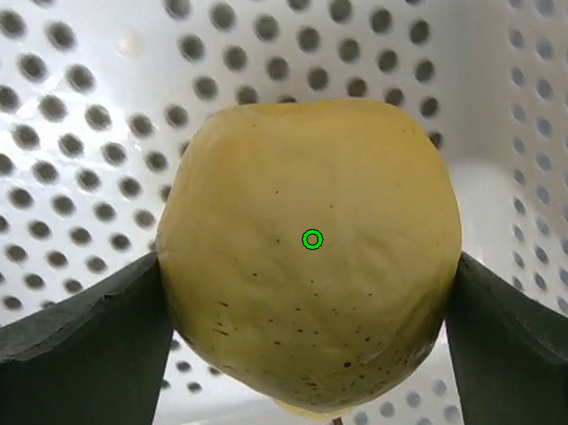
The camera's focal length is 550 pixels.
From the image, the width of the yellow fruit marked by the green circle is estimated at 2.7 inches.
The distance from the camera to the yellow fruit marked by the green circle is 4.5 inches.
